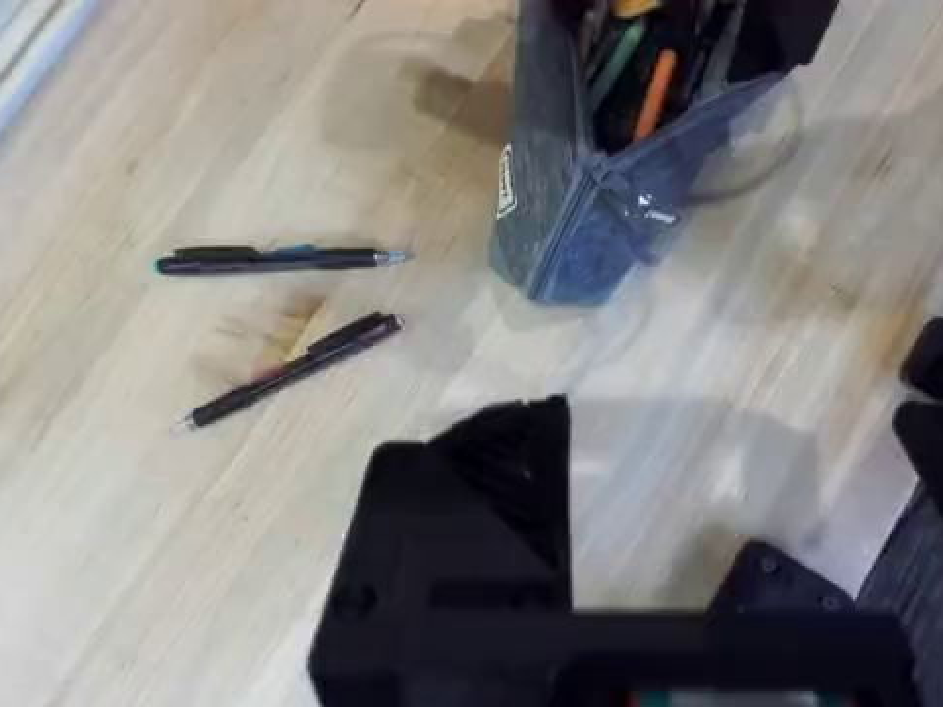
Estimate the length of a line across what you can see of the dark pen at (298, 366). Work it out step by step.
Physical span ≈ 14.7 cm
Opposite edges: (173, 429), (399, 316)
Apparent span = √((399 − 173)² + (429 − 316)²) = 253 px
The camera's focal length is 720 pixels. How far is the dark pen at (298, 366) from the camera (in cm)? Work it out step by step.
Depth = focal length × physical span / apparent span = 720 × 14.7 / 253 = 41.8 cm
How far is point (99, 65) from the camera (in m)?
0.443
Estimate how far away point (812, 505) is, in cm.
42.3
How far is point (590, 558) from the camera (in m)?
0.415
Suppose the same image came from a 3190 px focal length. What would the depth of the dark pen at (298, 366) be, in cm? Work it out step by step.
Depth = focal length × physical span / apparent span = 3190 × 14.7 / 253 = 185.3 cm
